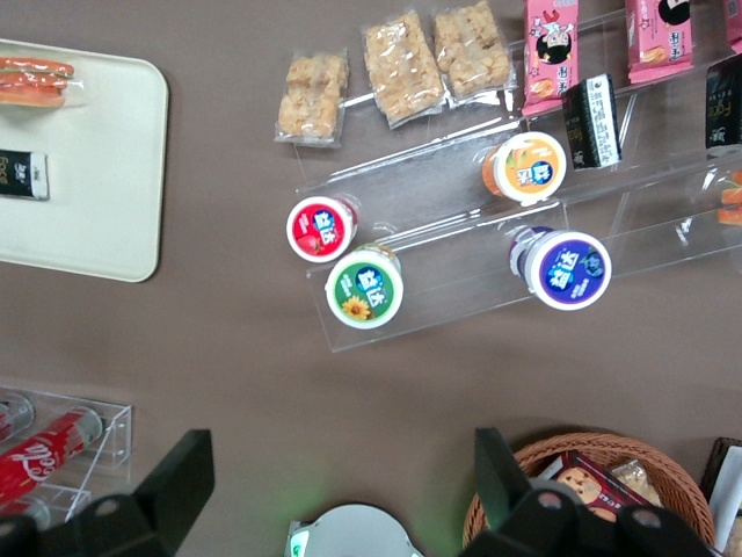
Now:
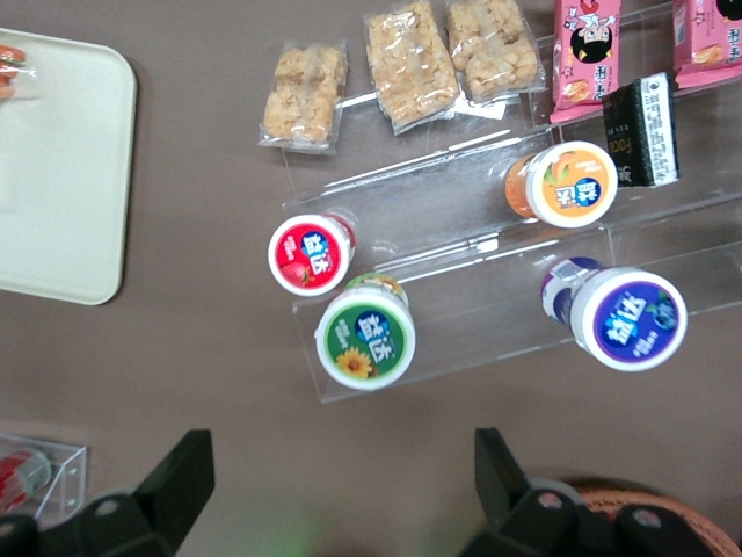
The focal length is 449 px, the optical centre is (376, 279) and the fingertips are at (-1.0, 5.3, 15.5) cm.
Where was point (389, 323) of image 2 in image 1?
[382, 276]
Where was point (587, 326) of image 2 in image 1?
[534, 276]
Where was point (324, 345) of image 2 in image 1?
[332, 294]
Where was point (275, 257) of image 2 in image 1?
[292, 230]
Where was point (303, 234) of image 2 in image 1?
[314, 212]
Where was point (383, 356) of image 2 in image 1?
[378, 302]
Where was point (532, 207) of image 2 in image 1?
[498, 186]
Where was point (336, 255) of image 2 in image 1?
[341, 229]
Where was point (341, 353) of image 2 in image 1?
[345, 300]
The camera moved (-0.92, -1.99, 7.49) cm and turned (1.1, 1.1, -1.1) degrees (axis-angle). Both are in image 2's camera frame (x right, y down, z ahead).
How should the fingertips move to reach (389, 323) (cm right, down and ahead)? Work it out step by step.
Same point in image 1: (382, 276)
Lens distortion: small
Without the rotation = (382, 276) rotated by (-1.1, -1.1, 1.1) degrees = (373, 285)
Parallax in y = 285 - 323 = -38 px
Pixels from centre = 285 - 279 = 6 px
Depth = (focal length * move down - pixels from centre * move ahead) / parallax = (449 * (-1.99) - 6 * 7.49) / (-38) = (-893.51 - 44.94) / (-38) = -938.45 / (-38) = 24.7 cm
Right of the camera = (x - centre x) * depth / focal length = (389 - 376) * 24.7 / 449 = 0.7 cm
Down from the camera = (y - centre y) * depth / focal length = (323 - 279) * 24.7 / 449 = 2.4 cm
Offset = (right, down, depth) - fingertips = (0.7, 2.4, 24.7) - (-1.0, 5.3, 15.5) = (1.7, -2.9, 9.2) cm
Between the fingers? no
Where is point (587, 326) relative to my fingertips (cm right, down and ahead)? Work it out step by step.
Same point in image 1: (534, 276)
Lens distortion: small
Without the rotation = (534, 276) rotated by (-1.1, -1.1, 1.1) degrees = (524, 288)
Parallax in x = 524 - 587 = -63 px
Pixels from centre = 524 - 376 = 148 px
Depth = (focal length * move right - pixels from centre * move ahead) / parallax = (449 * (-0.92) - 148 * 7.49) / (-63) = (-413.08 - 1108.52) / (-63) = -1521.6 / (-63) = 24.2 cm
Right of the camera = (x - centre x) * depth / focal length = (587 - 376) * 24.2 / 449 = 11.4 cm
Down from the camera = (y - centre y) * depth / focal length = (326 - 279) * 24.2 / 449 = 2.5 cm
Offset = (right, down, depth) - fingertips = (11.4, 2.5, 24.2) - (-1.0, 5.3, 15.5) = (12.4, -2.8, 8.7) cm
Between the fingers? no
